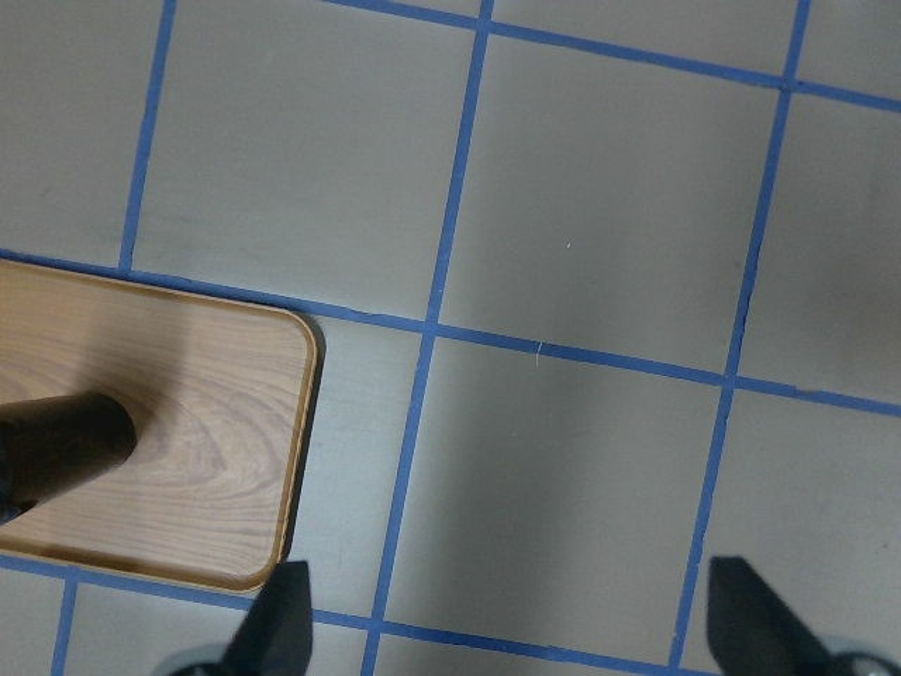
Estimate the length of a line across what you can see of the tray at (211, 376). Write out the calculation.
True size: about 22.2 cm
Edge pixels: (115, 569), (164, 290)
Size in the image = sqrt((164 - 115)^2 + (569 - 290)^2) = 283 px
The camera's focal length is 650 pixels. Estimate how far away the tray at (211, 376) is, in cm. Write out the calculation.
Distance from the camera = focal length * true size / size in the image = 650 * 22.2 / 283 = 51.0 cm
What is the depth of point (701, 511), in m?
0.520
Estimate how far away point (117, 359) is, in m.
0.505
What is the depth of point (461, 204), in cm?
51.0
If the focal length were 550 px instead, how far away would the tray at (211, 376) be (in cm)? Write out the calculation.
Distance from the camera = focal length * true size / size in the image = 550 * 22.2 / 283 = 43.1 cm
